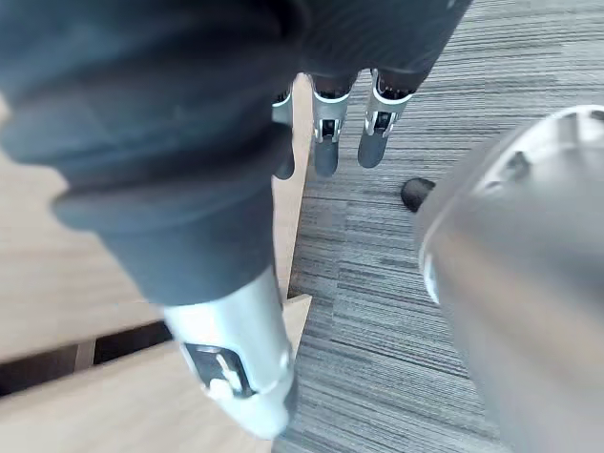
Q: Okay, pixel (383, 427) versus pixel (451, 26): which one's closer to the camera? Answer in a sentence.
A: Comparing pixel (383, 427) with pixel (451, 26), the nearer to the camera is pixel (451, 26).
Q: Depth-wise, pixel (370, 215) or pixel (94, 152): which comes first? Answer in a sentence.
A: Comparing pixel (370, 215) and pixel (94, 152), the smaller distance from the camera belongs to pixel (94, 152).
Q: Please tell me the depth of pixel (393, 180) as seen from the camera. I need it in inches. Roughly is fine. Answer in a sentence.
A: Pixel (393, 180) appears at a camera distance of 25 inches.
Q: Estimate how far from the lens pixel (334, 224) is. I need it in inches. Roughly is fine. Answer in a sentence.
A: Measured from the camera, pixel (334, 224) is 26 inches away.
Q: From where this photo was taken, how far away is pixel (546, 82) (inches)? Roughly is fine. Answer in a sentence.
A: Pixel (546, 82) lies at roughly 21 inches from the camera.
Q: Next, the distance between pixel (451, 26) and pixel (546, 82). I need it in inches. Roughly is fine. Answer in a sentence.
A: Pixel (451, 26) and pixel (546, 82) are 25 inches apart.
